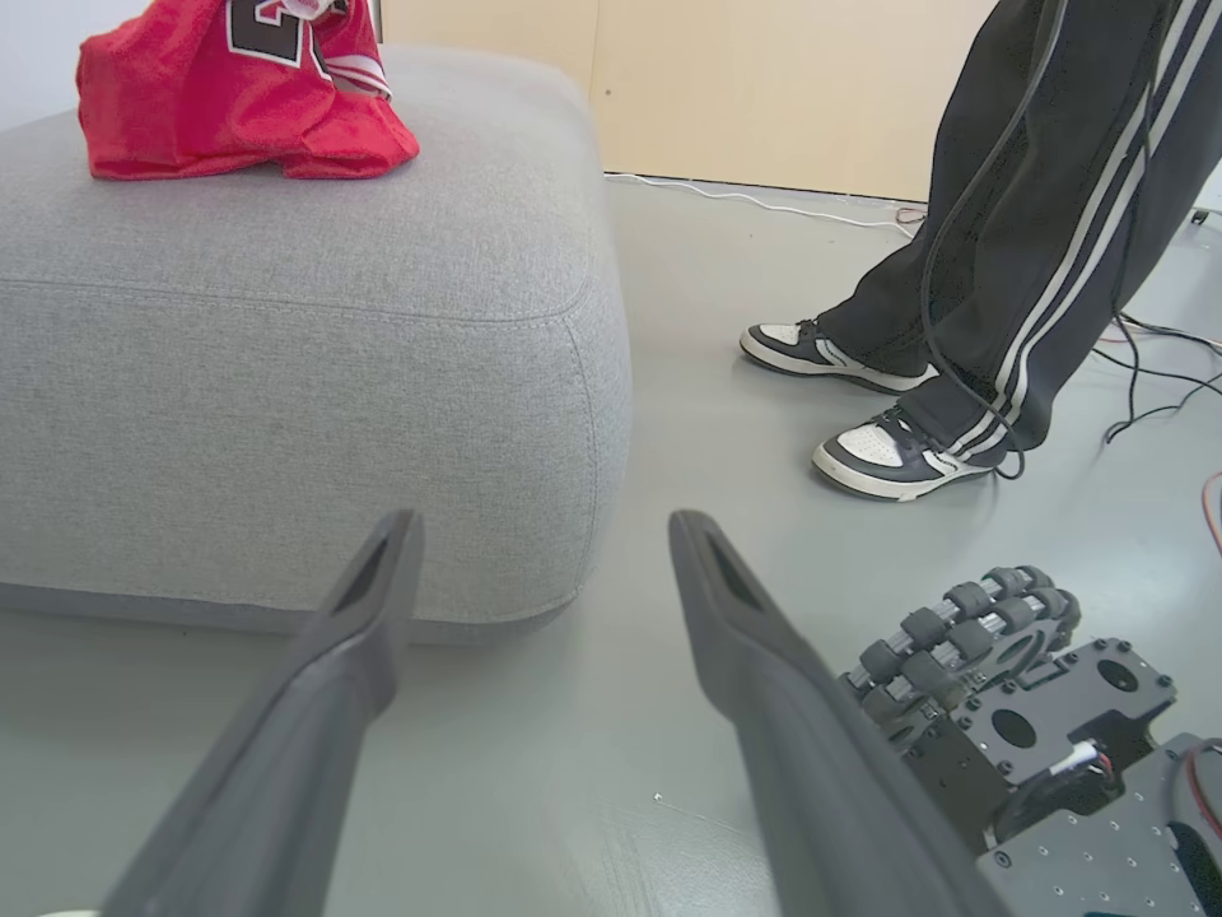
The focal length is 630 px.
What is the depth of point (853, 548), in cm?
68.7
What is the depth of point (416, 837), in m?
0.413
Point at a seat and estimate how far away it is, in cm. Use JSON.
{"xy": [190, 355], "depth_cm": 32.2}
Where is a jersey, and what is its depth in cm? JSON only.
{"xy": [239, 88], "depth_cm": 34.9}
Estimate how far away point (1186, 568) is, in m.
0.706
